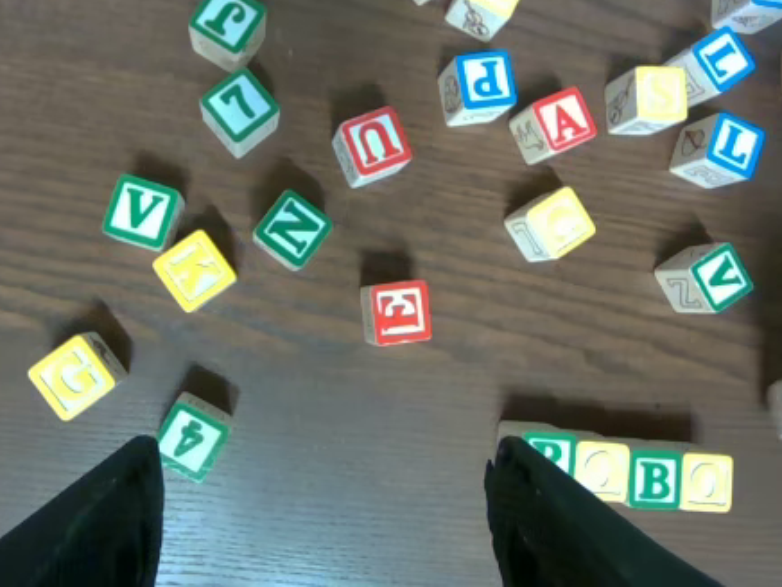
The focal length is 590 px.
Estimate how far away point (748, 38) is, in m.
0.366
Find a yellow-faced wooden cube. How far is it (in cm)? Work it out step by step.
Location: (79, 370)
Edge pixels: (58, 349), (96, 399)
Size in pixels = √((96 − 58)² + (399 − 349)²) = 63 px
Real size ≈ 3.0 cm
Depth = focal length × real size ÷ size in pixels = 590 × 3.0 ÷ 63 = 28.1 cm
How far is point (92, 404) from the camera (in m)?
0.303
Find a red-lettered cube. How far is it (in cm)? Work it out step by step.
Location: (372, 146)
Edge pixels: (339, 160), (404, 133)
Size in pixels = √((404 − 339)² + (160 − 133)²) = 70 px
Real size ≈ 3.6 cm
Depth = focal length × real size ÷ size in pixels = 590 × 3.6 ÷ 70 = 30.3 cm
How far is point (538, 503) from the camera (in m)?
0.074
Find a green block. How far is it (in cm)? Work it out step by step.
Location: (295, 227)
Edge pixels: (274, 255), (311, 206)
Size in pixels = √((311 − 274)² + (255 − 206)²) = 61 px
Real size ≈ 3.0 cm
Depth = focal length × real size ÷ size in pixels = 590 × 3.0 ÷ 61 = 29.0 cm
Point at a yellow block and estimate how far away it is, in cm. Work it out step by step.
Location: (196, 273)
Edge pixels: (176, 246), (213, 297)
Size in pixels = √((213 − 176)² + (297 − 246)²) = 63 px
Real size ≈ 3.0 cm
Depth = focal length × real size ÷ size in pixels = 590 × 3.0 ÷ 63 = 28.1 cm
